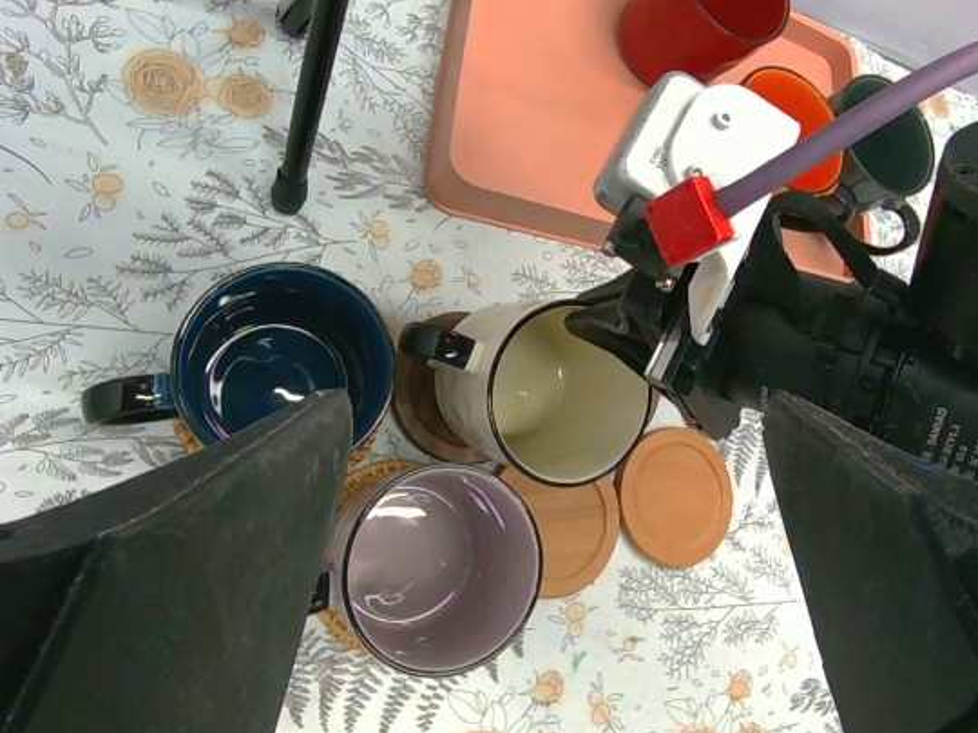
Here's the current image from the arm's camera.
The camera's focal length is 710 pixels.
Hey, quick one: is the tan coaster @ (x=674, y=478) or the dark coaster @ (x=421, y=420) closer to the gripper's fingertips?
The dark coaster
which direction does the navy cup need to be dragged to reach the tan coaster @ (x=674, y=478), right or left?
Right
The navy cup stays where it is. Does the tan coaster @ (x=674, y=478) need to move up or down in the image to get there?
Up
